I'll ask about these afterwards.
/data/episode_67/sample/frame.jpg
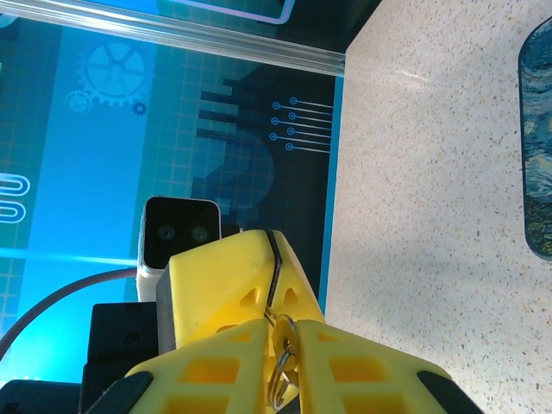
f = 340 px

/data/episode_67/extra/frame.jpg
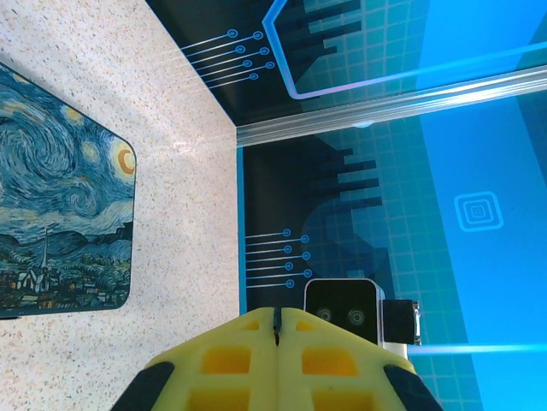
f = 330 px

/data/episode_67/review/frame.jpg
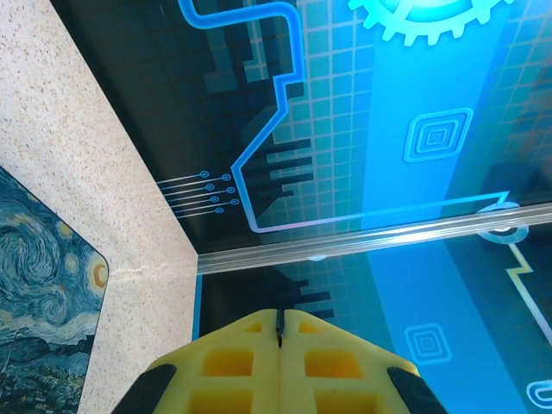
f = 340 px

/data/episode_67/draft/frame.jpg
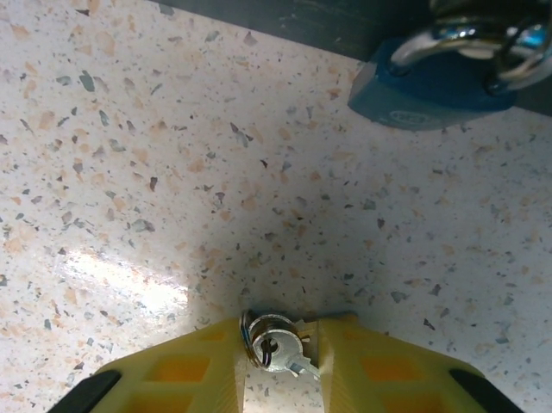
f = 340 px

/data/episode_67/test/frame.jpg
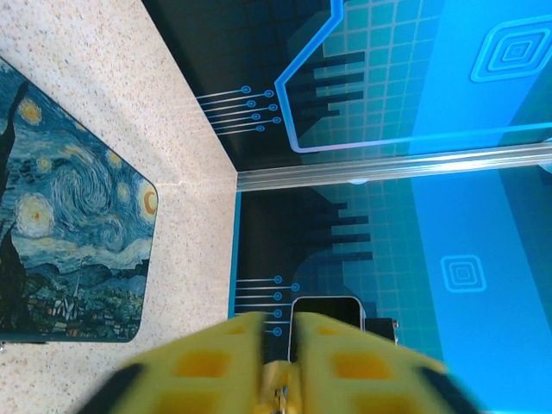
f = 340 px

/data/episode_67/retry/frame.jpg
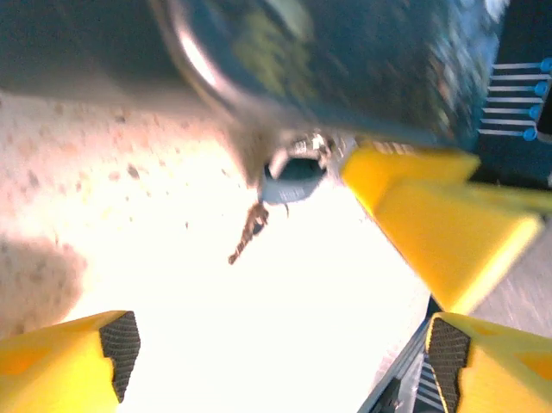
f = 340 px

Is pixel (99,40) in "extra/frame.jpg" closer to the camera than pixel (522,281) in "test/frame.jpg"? yes
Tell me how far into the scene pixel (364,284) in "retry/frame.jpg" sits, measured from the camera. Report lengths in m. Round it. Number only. 0.30
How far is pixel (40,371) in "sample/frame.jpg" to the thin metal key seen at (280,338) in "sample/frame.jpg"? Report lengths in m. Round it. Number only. 0.78
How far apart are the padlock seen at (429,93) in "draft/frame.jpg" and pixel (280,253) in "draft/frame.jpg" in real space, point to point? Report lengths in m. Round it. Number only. 0.05
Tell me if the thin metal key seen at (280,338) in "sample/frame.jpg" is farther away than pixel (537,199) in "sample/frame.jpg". no
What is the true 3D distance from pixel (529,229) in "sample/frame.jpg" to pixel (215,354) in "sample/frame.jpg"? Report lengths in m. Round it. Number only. 0.18
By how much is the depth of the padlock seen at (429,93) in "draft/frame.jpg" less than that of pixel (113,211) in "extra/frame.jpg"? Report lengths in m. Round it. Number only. 0.18
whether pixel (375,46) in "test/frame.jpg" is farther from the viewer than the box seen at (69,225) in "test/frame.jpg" yes
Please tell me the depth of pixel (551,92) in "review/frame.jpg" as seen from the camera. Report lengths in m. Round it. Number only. 0.58
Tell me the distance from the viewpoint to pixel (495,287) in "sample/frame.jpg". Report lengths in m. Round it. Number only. 0.28
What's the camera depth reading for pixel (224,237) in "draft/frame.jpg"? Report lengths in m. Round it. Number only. 0.09
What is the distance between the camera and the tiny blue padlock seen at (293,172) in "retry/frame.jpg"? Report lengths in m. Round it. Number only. 0.14
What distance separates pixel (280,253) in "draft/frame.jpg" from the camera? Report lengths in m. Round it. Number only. 0.09
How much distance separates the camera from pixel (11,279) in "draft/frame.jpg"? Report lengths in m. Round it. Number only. 0.09
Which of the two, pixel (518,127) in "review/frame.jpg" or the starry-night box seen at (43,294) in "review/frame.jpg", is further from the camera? pixel (518,127) in "review/frame.jpg"
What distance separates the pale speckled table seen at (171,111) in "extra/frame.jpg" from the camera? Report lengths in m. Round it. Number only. 0.49
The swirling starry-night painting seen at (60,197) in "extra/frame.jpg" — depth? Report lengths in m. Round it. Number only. 0.20
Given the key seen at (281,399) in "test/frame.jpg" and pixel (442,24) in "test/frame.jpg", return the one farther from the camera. pixel (442,24) in "test/frame.jpg"
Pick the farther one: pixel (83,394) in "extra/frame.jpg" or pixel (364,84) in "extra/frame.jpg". pixel (364,84) in "extra/frame.jpg"
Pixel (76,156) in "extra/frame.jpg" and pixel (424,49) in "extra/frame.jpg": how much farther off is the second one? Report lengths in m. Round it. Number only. 0.40
